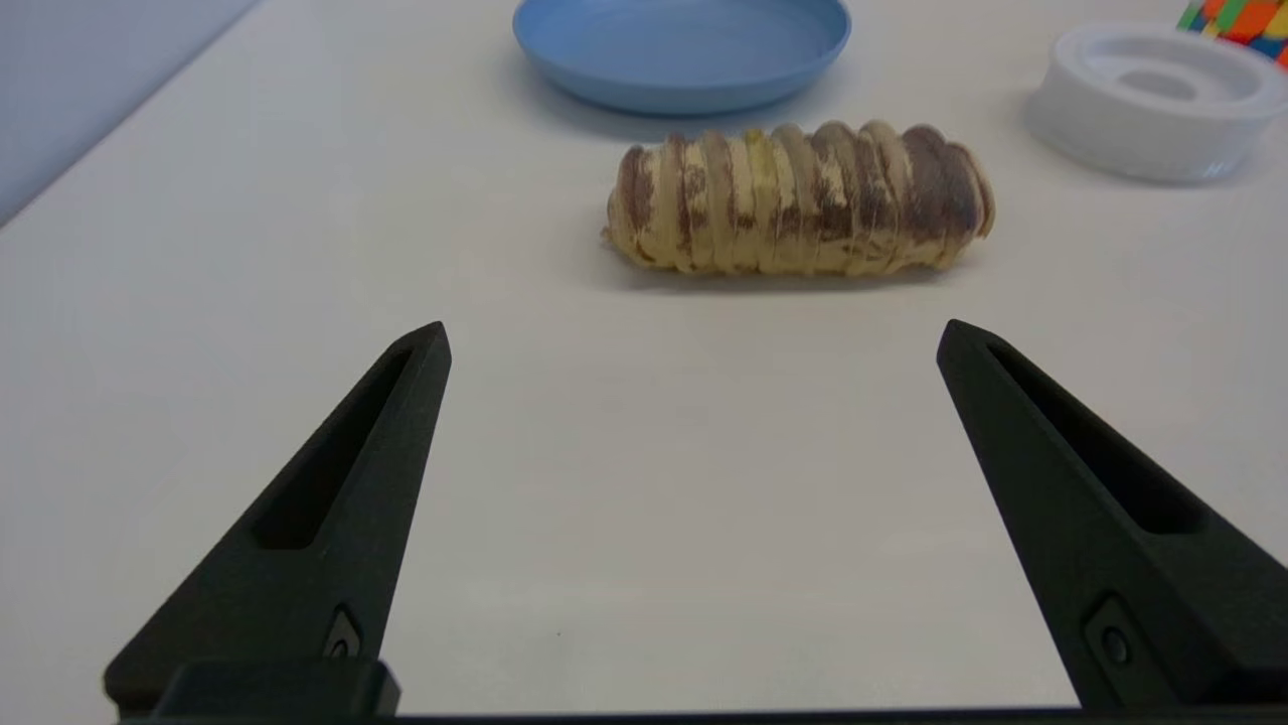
Jaw opening for the striped bread loaf located at (800, 199), in cm? Number only.
=> 6.0
Check the length of the striped bread loaf located at (800, 199). [cm] Number only.
=> 15.1
